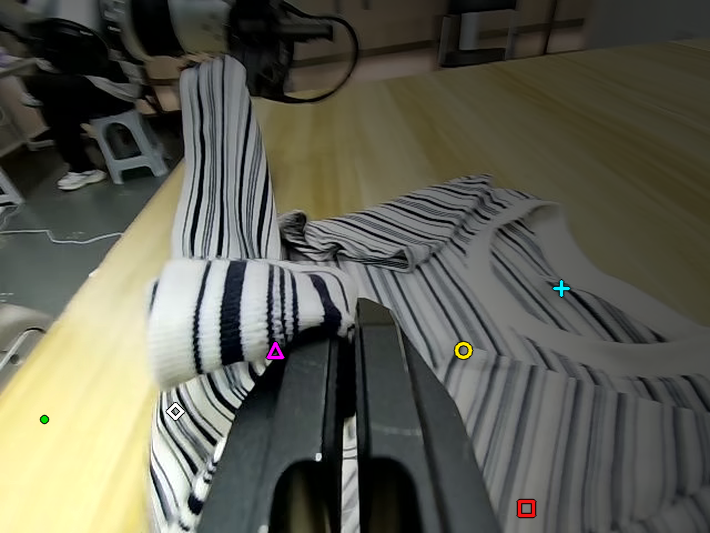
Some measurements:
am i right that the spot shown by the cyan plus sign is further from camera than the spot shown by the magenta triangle yes
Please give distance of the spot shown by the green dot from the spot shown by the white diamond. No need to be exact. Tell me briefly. 9 cm
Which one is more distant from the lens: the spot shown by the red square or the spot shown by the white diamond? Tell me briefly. I think the spot shown by the white diamond.
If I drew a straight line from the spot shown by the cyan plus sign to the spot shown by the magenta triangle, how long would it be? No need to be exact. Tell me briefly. approx 20 cm
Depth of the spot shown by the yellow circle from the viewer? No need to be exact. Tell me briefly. Around 18 cm.
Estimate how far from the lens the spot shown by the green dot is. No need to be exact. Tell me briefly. Around 19 cm.
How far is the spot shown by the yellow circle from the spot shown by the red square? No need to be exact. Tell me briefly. approx 7 cm
